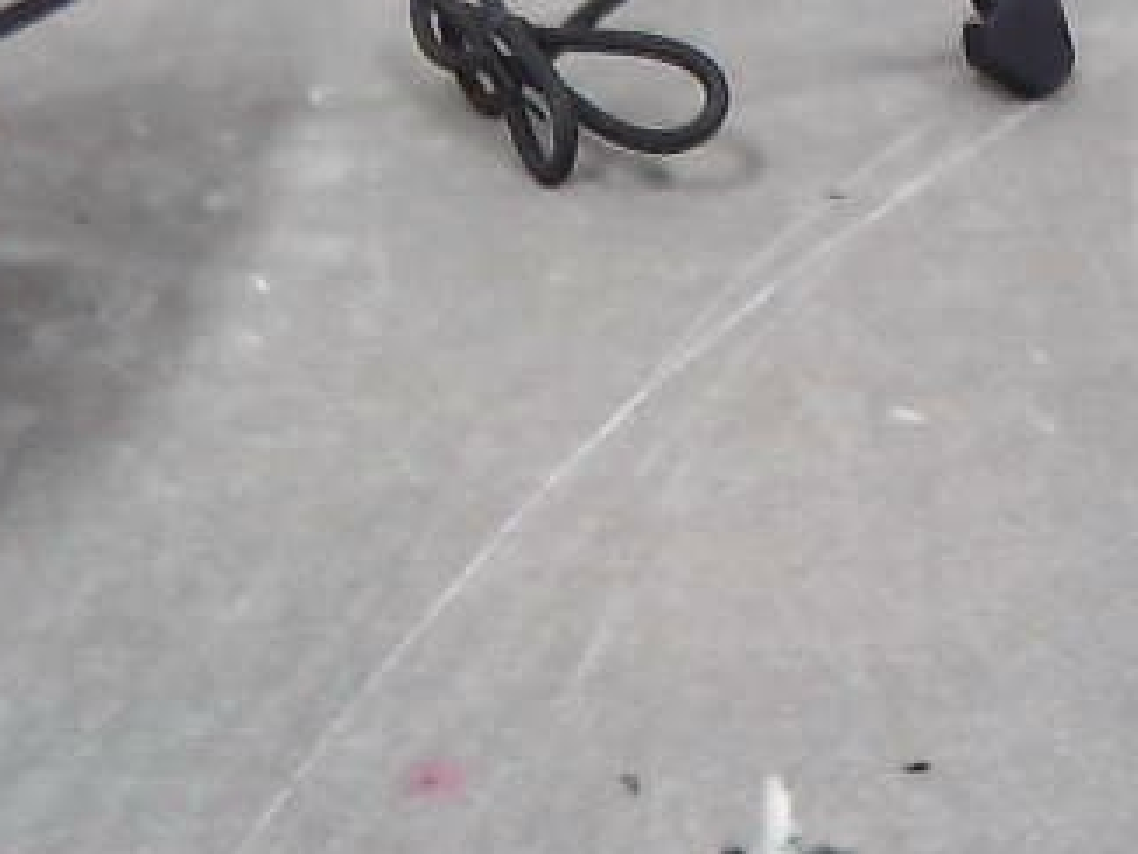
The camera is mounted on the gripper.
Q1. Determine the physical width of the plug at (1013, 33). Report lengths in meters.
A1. 0.035 m

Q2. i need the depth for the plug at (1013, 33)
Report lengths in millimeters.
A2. 527 mm

